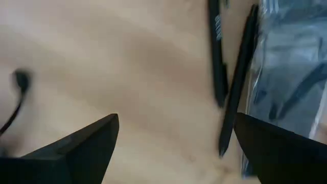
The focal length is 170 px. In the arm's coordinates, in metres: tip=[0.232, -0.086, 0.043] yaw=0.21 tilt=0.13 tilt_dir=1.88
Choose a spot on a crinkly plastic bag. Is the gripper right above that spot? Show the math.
Crinkly plastic bag: pixel (293, 76)
Spot straight below the gripper: (174, 100)
Error right in the image ~ 0.109 m
Error up in the image ~ 0.023 m
Image right, in the arm's axes = (cos(yaw), sin(yaw)) = (cos(0.21), sin(0.21)) = (0.978, 0.208)
Image up, in the arm's axes = (-sin(yaw), cos(yaw)) = (-0.208, 0.978)
Move = error right * image right + error up * image up = 0.109 * (0.978, 0.208) + 0.023 * (-0.208, 0.978) = (0.102, 0.045) m
New position = tip + move = (0.232, -0.086) + (0.102, 0.045) = (0.334, -0.041) m
Length of the move = sqrt(0.102**2 + 0.045**2) = 0.111 m
Lined up (within 0.02 m)? 0.111 >= 0.02, so no
